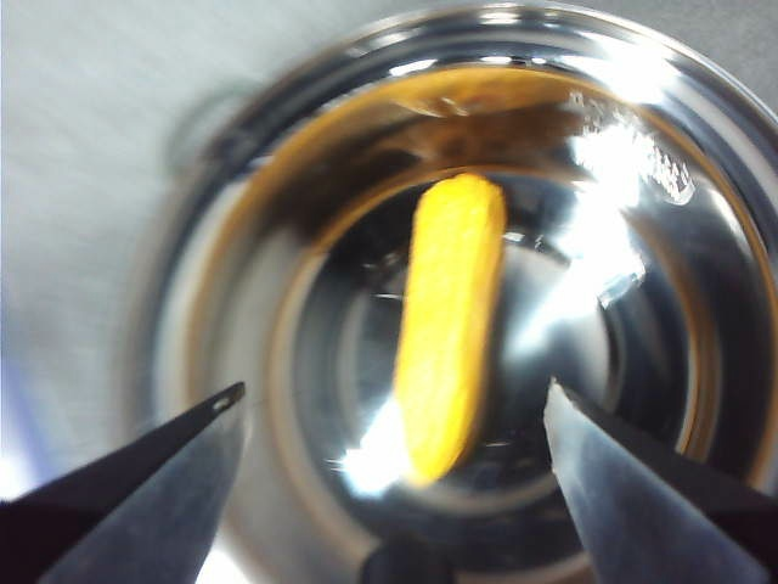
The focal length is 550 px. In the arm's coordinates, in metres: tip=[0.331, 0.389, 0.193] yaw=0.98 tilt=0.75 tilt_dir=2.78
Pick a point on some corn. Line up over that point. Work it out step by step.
Corn: at (452, 316)
Where the gripper would land: (442, 432)
Gap right in the image ≈ 0.006 m
Gap up in the image ≈ 0.045 m
Image right, in the arm's axes = (cos(yaw), sin(yaw)) = (cos(0.98), sin(0.98)) = (0.557, 0.830)
Image up, in the arm's axes = (-sin(yaw), cos(yaw)) = (-0.830, 0.557)
Move = gap right × image right + gap up × image up = 0.006 × (0.557, 0.830) + 0.045 × (-0.830, 0.557) = (-0.034, 0.030) m
Target = tip + move = (0.331, 0.389) + (-0.034, 0.030) = (0.297, 0.419) m
Length of the move = √((-0.034)² + 0.030²) = 0.045 m
Lined up before the move (within 0.02 m)? 0.045 ≥ 0.02, so no
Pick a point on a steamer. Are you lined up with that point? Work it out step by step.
Steamer: at (717, 159)
Where the gripper would land: (442, 432)
Gap right in the image ≈ 0.100 m
Gap up in the image ≈ 0.084 m
Image right, in the arm's axes = (cos(yaw), sin(yaw)) = (cos(0.98), sin(0.98)) = (0.557, 0.830)
Image up, in the arm's axes = (-sin(yaw), cos(yaw)) = (-0.830, 0.557)
Move = gap right × image right + gap up × image up = 0.100 × (0.557, 0.830) + 0.084 × (-0.830, 0.557) = (-0.014, 0.130) m
Target = tip + move = (0.331, 0.389) + (-0.014, 0.130) = (0.317, 0.519) m
Length of the move = √((-0.014)² + 0.130²) = 0.131 m
Lined up (within 0.02 m)? 0.131 ≥ 0.02, so no
